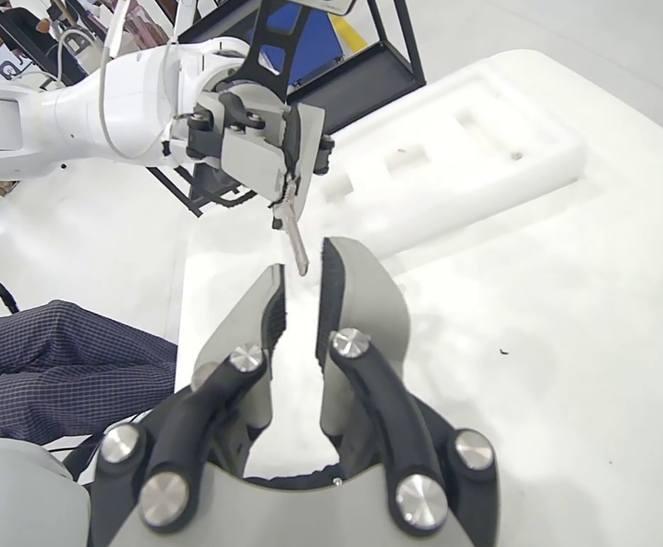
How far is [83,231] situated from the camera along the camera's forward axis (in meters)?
2.52

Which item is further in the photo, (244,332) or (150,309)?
(150,309)

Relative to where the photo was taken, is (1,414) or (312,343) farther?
(1,414)

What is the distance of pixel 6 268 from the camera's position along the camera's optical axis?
2.79 metres

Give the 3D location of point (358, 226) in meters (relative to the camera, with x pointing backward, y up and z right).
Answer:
(-0.377, 0.052, 0.025)

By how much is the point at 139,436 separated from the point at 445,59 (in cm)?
193.8

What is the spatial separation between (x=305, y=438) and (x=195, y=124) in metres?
0.28

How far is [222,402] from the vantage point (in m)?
0.07

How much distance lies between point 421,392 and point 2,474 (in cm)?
43.1

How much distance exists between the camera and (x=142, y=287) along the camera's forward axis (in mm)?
1781

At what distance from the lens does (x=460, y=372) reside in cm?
29.9

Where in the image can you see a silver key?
[293,239]

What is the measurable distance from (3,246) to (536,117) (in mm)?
4558

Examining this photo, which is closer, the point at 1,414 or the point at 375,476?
the point at 375,476

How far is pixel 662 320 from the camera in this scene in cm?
25.9

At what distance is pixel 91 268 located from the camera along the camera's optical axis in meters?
2.14

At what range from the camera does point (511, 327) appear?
0.30m

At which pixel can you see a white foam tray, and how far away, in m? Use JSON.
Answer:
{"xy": [489, 138], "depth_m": 0.379}

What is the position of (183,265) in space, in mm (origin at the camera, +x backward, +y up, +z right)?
(-1728, 43, -791)
